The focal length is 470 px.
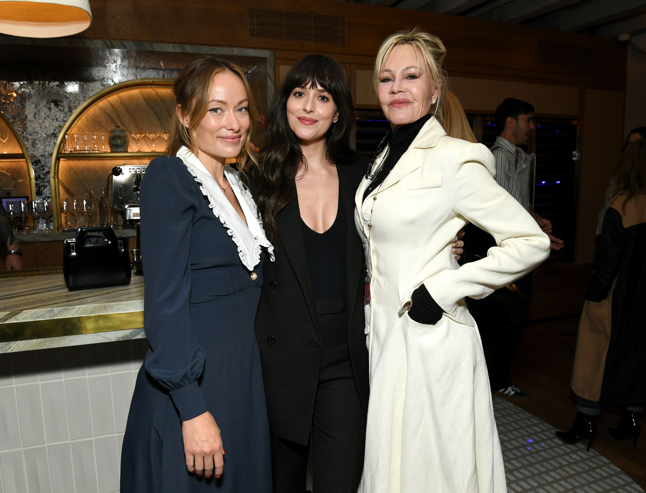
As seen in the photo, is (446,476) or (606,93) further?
(606,93)

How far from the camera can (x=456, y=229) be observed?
1.58m

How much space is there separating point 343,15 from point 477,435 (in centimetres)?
415

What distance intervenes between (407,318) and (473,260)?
3.95 feet

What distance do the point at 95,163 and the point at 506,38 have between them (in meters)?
4.74

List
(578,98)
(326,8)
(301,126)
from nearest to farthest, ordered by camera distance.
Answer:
(301,126)
(326,8)
(578,98)

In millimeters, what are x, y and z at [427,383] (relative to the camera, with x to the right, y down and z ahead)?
(345, 448, 1552)

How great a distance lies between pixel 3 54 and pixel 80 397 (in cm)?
391

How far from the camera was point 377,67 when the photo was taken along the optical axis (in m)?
1.73

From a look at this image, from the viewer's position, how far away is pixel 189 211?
4.45 ft

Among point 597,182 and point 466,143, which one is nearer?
point 466,143

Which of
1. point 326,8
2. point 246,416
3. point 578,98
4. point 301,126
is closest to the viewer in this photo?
point 246,416

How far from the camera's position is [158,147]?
512cm

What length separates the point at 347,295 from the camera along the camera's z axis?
168 centimetres

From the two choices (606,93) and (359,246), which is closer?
(359,246)

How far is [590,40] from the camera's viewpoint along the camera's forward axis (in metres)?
5.83

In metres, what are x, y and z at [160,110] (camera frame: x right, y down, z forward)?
(-1.79, -1.50, 5.21)

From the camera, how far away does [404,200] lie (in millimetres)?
1550

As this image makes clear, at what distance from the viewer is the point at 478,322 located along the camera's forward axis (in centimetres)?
315

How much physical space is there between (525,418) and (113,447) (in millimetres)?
2866

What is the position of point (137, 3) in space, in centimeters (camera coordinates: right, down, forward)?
(-156, -204, 396)

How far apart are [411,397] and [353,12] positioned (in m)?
4.12

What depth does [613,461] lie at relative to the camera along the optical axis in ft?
9.65
